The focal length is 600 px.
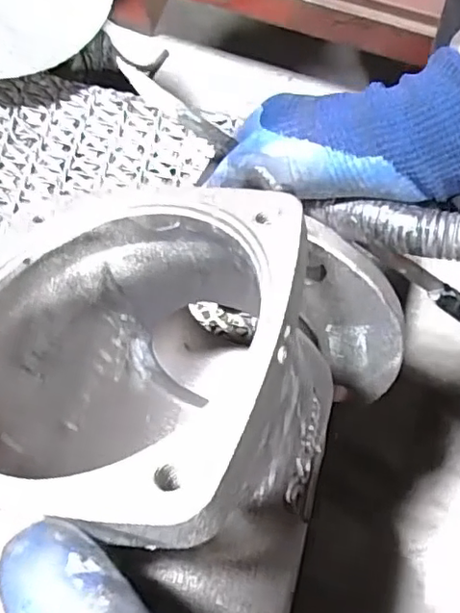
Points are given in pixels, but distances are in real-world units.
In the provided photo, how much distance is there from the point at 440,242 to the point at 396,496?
413 millimetres

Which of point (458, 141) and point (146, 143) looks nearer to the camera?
point (458, 141)

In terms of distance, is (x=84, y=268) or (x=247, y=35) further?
(x=247, y=35)

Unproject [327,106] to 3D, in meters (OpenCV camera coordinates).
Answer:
(0.043, -0.089, 0.263)

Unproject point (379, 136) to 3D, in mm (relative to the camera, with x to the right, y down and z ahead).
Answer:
(62, -71, 249)

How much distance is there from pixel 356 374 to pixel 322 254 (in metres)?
0.095

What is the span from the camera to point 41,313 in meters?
0.294

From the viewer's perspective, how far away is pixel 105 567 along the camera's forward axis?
6.48 inches

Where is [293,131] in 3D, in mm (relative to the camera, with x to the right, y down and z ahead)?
(28, -77, 261)

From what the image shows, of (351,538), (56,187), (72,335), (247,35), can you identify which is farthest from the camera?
(247,35)

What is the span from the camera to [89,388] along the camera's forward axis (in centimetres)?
31.9

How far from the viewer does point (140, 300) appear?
31.7 cm

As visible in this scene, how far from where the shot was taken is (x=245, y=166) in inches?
10.60

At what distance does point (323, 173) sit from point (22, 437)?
0.591 feet

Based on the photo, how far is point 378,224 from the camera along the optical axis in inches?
10.36

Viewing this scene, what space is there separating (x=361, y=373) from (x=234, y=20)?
0.523m

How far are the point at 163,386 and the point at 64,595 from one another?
0.210m

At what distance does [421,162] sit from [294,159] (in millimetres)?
53

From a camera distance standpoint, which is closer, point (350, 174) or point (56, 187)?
point (350, 174)

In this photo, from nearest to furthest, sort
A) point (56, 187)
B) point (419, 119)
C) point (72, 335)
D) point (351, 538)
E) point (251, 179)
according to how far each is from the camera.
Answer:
point (419, 119) < point (251, 179) < point (72, 335) < point (56, 187) < point (351, 538)

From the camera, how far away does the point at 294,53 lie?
732 mm

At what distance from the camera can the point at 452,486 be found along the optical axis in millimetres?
607

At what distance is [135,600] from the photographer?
0.159 m
